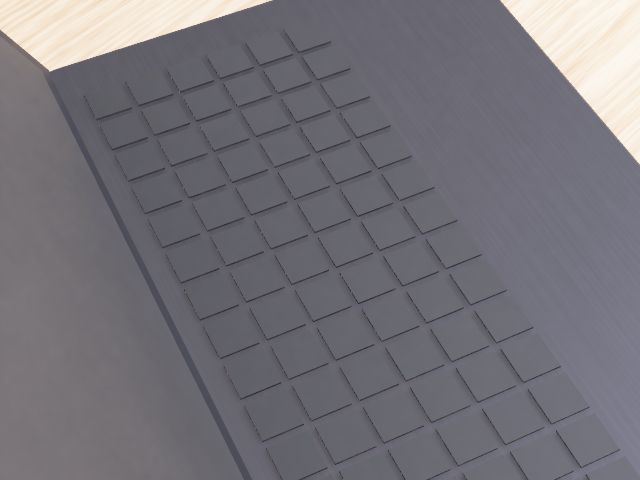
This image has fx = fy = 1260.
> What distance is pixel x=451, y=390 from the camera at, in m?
approx. 0.455 metres
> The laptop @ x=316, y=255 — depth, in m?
approx. 0.492 metres
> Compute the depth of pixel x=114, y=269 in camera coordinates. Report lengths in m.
approx. 0.450 metres
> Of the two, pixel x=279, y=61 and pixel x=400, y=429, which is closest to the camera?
pixel x=400, y=429
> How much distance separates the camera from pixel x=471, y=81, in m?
approx. 0.553 metres
